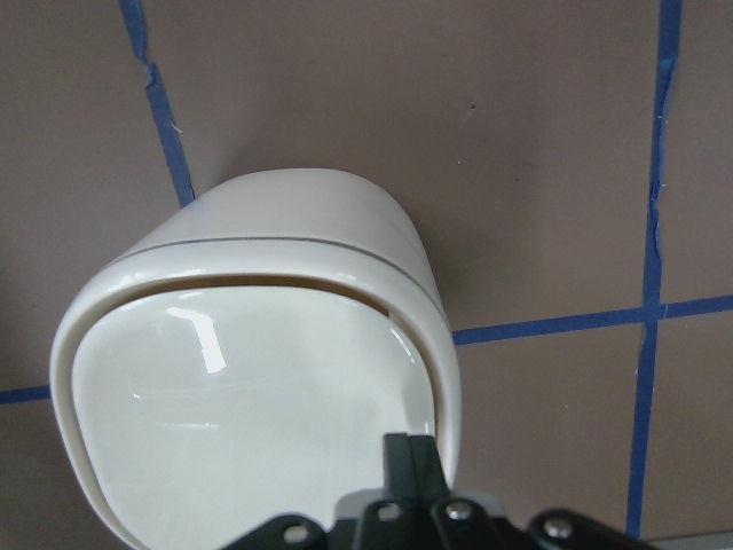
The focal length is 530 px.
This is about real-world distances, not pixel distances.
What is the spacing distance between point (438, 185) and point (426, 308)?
12.7 centimetres

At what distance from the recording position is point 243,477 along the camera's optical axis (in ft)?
0.56

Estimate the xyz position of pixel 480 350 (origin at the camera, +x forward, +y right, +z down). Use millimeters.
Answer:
(311, 63, 46)

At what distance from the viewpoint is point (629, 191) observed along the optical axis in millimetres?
271

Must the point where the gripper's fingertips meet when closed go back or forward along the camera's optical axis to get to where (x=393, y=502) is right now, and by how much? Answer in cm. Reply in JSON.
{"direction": "back", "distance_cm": 4.4}

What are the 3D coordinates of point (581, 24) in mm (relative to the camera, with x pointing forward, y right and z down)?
(239, 94, -112)

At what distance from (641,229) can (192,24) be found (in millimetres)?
244

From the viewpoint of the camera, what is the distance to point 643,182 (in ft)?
0.88

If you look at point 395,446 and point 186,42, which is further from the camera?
point 186,42

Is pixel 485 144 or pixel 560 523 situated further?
pixel 485 144

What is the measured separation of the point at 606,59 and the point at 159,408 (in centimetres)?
23.8

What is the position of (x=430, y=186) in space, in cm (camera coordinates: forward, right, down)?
(27.0, 2.9, -4.3)

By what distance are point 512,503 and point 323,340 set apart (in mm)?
277

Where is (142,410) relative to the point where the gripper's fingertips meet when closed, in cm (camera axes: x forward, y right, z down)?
(0.0, -8.1, -1.8)

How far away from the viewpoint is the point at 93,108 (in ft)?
0.83

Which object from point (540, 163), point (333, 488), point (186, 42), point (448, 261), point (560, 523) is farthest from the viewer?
point (448, 261)

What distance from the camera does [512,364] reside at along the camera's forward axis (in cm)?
31.5

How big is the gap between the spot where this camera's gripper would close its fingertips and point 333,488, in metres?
0.03

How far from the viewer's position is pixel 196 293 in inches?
5.60

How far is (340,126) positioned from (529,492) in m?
0.27

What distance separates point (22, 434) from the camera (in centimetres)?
33.9

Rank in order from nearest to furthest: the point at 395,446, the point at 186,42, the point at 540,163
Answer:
1. the point at 395,446
2. the point at 186,42
3. the point at 540,163

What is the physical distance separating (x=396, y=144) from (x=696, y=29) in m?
0.15

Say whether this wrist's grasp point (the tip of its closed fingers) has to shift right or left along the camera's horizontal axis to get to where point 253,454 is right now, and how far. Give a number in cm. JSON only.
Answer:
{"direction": "left", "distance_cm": 4.8}

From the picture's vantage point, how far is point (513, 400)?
32.6cm

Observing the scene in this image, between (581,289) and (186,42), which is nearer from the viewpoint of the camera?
(186,42)

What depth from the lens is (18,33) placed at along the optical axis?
0.782 ft
